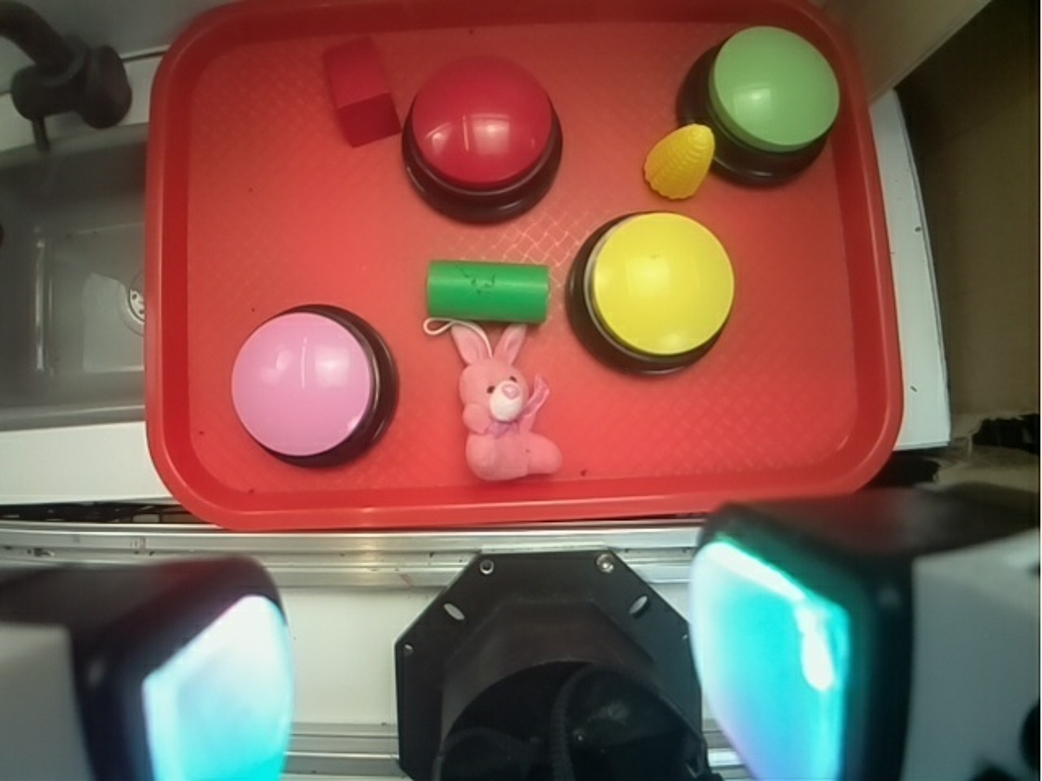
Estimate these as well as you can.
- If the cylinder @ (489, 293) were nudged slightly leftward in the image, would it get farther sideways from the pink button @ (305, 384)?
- no
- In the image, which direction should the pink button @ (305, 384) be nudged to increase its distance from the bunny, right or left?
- left
